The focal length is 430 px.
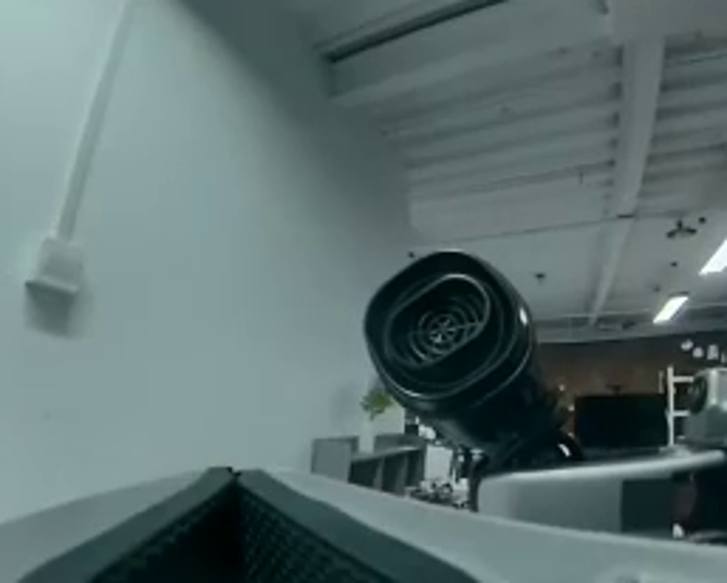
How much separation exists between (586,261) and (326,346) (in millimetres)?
4091

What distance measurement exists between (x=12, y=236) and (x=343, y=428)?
4.576 ft

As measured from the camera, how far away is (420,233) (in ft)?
12.169

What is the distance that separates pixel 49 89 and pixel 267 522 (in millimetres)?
883

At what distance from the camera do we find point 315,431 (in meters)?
1.479

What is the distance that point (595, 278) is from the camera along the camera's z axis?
16.985 feet

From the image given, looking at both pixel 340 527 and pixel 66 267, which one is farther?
pixel 66 267

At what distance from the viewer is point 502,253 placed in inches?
181.28

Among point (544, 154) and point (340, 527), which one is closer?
point (340, 527)

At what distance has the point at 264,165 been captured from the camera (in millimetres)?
1272

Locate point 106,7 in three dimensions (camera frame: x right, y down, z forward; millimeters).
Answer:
(-543, -656, 727)

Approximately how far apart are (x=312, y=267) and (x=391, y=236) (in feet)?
3.050

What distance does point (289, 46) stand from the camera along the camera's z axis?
58.76 inches

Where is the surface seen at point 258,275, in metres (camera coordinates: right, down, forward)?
(-0.300, -0.045, 1.213)

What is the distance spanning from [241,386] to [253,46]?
1089 millimetres

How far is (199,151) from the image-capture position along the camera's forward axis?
1000 millimetres

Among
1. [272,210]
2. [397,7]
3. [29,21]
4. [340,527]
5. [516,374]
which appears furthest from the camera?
[397,7]

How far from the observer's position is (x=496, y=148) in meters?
2.594

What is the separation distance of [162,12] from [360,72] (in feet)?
3.266

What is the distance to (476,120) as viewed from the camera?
7.609ft

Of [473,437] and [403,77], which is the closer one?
[473,437]

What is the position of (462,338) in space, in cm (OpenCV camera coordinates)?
(3.9, 1.8, 17.4)

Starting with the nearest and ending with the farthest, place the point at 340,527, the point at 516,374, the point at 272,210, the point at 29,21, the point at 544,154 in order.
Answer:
the point at 340,527
the point at 516,374
the point at 29,21
the point at 272,210
the point at 544,154
